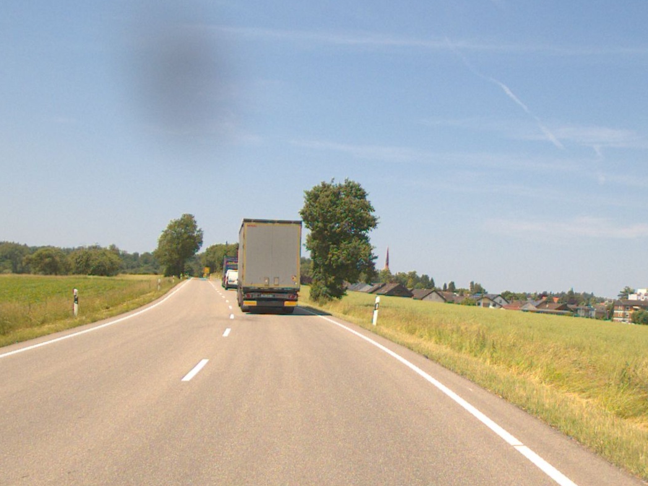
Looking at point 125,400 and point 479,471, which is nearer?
point 479,471

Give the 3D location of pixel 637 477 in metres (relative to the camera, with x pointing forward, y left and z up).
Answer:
(7.94, -2.53, -1.80)

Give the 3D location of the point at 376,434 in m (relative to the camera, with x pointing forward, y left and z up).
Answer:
(10.06, -0.53, -1.85)

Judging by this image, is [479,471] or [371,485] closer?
[371,485]

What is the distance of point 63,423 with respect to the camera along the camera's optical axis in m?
10.8

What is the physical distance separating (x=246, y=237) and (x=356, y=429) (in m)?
32.8

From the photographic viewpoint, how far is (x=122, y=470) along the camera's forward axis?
8112 millimetres

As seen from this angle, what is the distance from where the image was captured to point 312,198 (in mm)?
79091

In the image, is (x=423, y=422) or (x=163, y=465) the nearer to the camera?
(x=163, y=465)

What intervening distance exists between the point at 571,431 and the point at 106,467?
4783 millimetres

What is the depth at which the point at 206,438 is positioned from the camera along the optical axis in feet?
32.1

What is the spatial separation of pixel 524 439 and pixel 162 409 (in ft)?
14.4

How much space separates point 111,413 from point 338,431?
2878mm

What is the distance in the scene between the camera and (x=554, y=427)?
1058 cm

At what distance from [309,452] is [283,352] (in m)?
12.4

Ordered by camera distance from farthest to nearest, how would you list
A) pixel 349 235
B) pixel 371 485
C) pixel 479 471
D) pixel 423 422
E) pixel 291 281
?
pixel 349 235 → pixel 291 281 → pixel 423 422 → pixel 479 471 → pixel 371 485

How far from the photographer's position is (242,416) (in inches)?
442

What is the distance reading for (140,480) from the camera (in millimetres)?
7776

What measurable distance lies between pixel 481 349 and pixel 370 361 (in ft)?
22.1

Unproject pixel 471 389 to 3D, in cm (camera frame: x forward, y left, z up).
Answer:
(1434, -213, -202)

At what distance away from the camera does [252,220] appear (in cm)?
4295

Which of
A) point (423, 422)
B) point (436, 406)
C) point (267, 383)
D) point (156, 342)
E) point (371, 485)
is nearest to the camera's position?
point (371, 485)

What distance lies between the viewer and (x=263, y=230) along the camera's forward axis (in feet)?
141
